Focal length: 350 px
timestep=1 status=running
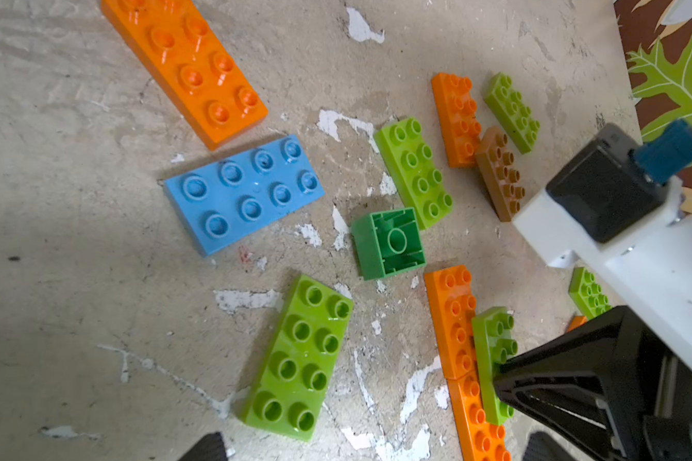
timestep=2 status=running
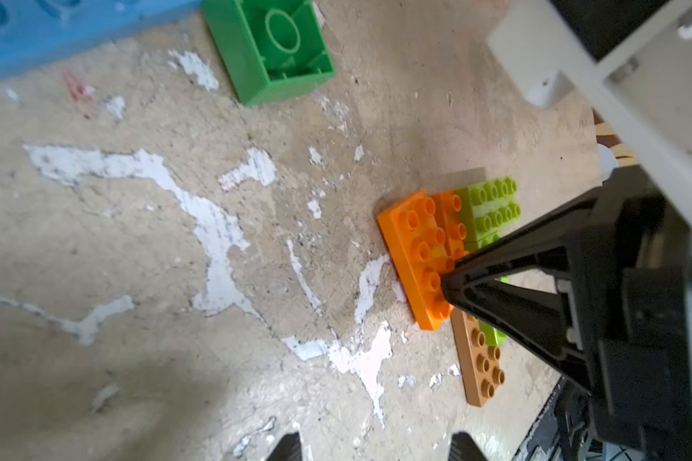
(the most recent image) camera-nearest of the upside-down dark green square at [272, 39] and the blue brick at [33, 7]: The blue brick
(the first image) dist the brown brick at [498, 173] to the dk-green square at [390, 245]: 4.8 in
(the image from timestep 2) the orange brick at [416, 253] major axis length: 2.5 in
